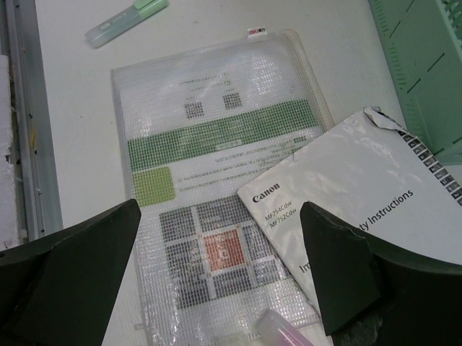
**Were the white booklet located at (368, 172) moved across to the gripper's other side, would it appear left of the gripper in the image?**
Yes.

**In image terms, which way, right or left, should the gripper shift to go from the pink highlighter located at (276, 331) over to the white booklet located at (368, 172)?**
Right.

